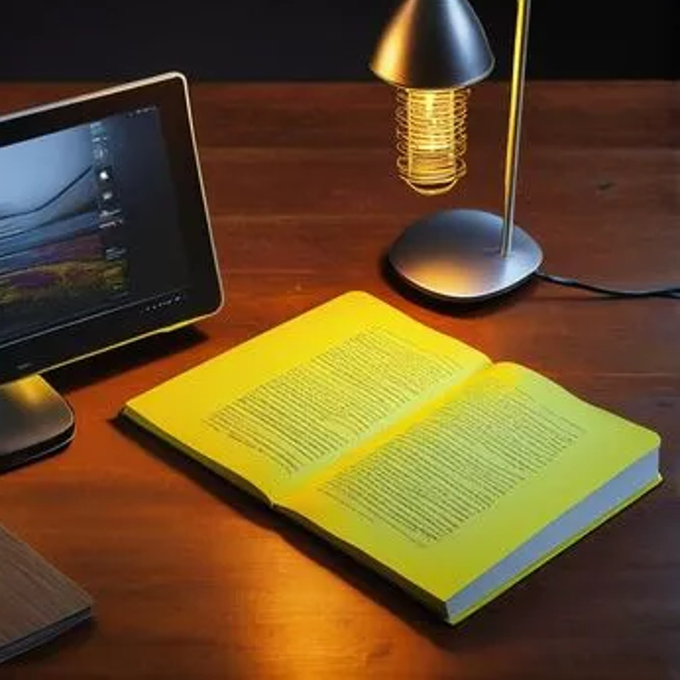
Say the depth of the surface at (645,183). Use a full sentence.

From where the picture was taken, the surface at (645,183) is about 1.86m away.

Not the pixel distance, the real one: how far is the desk lamp at (437,132) from the lamp stand at (476,234)? Use a full sentence.

The real-world distance between the desk lamp at (437,132) and the lamp stand at (476,234) is approximately 0.09m.

From where this photo was taken, how far away is the lamp stand at (476,234)? Use a full sentence.

Along the camera's viewing axis, the lamp stand at (476,234) is 1.76m out.

